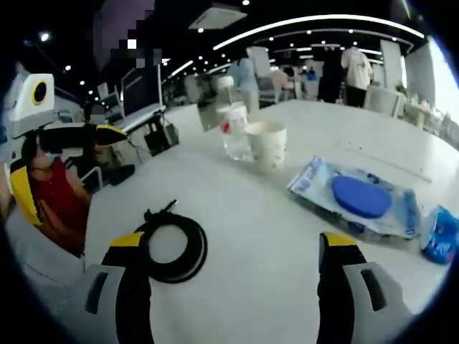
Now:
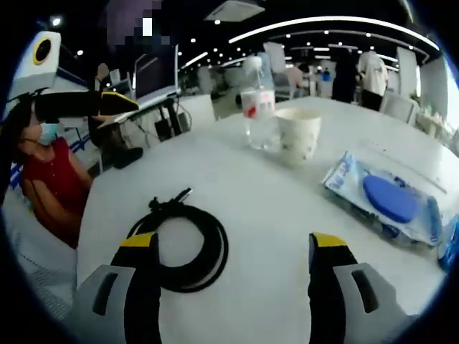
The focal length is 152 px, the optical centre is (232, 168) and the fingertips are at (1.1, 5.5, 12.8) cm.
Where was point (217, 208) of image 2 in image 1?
[200, 215]
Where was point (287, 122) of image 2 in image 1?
[255, 136]
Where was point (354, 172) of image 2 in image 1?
[322, 174]
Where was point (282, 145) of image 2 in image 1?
[253, 156]
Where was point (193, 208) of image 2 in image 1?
[180, 216]
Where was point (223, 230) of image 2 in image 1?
[204, 233]
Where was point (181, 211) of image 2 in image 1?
[170, 219]
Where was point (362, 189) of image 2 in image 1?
[330, 190]
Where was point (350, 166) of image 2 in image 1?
[318, 169]
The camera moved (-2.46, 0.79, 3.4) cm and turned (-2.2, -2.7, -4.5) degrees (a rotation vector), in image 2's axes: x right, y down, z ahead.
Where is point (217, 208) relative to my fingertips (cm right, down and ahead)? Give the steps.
Same point in image 1: (200, 215)
Lens distortion: too large to triangulate
Depth by eye ~ 17.9 cm
Right of the camera = (x - centre x) * depth / focal length = (217 - 232) * 17.9 / 152 = -1.8 cm
Down from the camera = (y - centre y) * depth / focal length = (208 - 168) * 17.9 / 152 = 4.7 cm
Offset = (right, down, depth) - fingertips = (-1.8, 4.7, 17.9) - (1.1, 5.5, 12.8) = (-2.9, -0.8, 5.1) cm
Would the fingertips close on that exact spot? no
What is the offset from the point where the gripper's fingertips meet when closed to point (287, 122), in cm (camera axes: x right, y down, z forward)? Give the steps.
Same point in image 1: (255, 136)
Lens distortion: too large to triangulate
Depth by eye ~ 18.4 cm
Right of the camera ~ 7.3 cm
Down from the camera ~ -6.2 cm
Offset = (right, down, depth) - fingertips = (7.3, -6.2, 18.4) - (1.1, 5.5, 12.8) = (6.2, -11.7, 5.6) cm
Would the fingertips close on that exact spot? no
